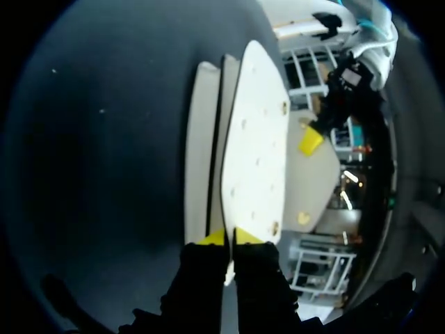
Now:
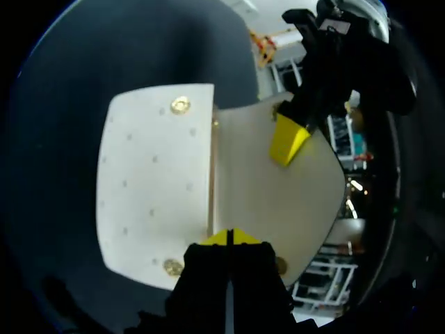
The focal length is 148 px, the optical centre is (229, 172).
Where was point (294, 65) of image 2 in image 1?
[295, 57]
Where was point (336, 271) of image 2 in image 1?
[335, 260]
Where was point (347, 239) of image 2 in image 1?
[342, 229]
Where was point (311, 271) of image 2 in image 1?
[311, 260]
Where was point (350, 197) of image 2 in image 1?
[344, 189]
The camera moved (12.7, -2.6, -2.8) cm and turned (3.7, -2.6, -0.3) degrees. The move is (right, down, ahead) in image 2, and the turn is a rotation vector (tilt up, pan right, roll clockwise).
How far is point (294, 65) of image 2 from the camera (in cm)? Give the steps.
Match in image 1: (295, 57)
Lens distortion: too large to triangulate
Estimated depth: about 247.4 cm
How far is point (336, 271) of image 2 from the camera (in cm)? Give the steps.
Match in image 1: (335, 260)
Lens distortion: too large to triangulate
Estimated depth: about 199.3 cm
